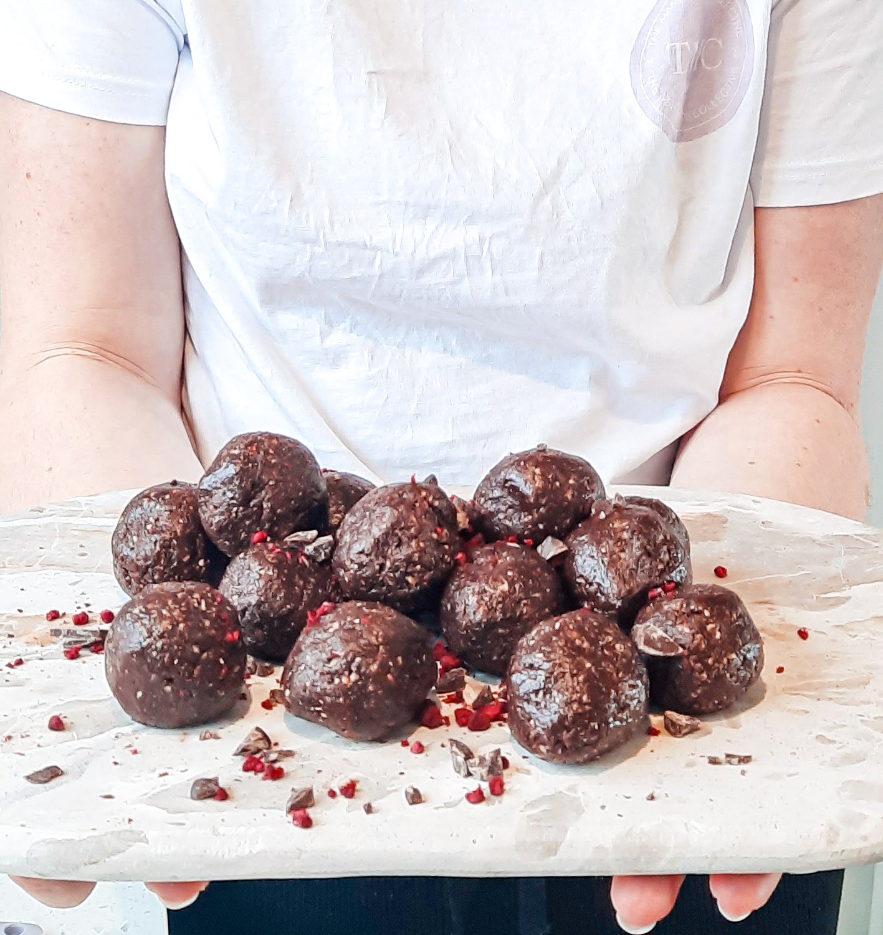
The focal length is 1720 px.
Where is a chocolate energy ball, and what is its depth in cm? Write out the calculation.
Pixel: (360, 670)
Endpoints: (283, 689), (431, 653)
Size in pixels = √((431 - 283)² + (689 - 653)²) = 152 px
Real size ≈ 4.1 cm
Distance from the camera = focal length · real size / size in pixels = 1720 · 4.1 / 152 = 46.4 cm
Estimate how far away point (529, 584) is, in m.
0.49
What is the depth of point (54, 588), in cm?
55.1
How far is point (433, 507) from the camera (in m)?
0.51
